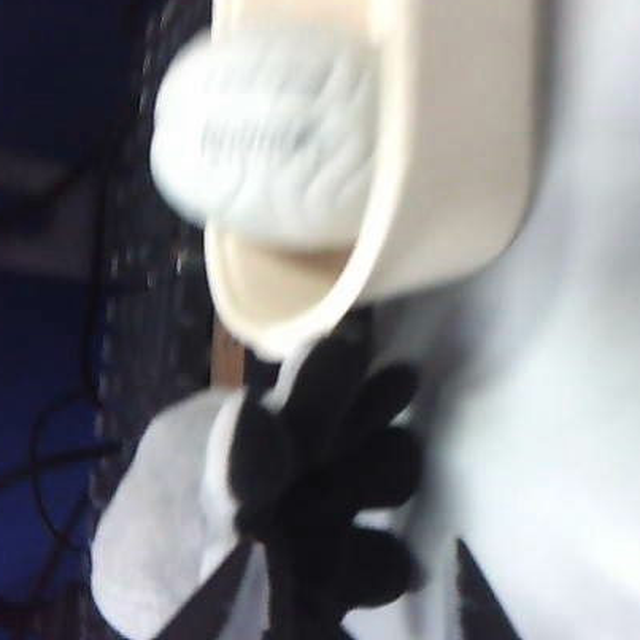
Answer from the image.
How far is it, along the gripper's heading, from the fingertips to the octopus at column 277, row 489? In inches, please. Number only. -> 1.5
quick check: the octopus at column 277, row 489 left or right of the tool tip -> left
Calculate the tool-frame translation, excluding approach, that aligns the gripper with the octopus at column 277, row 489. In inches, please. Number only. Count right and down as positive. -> [-0.8, 1.2]
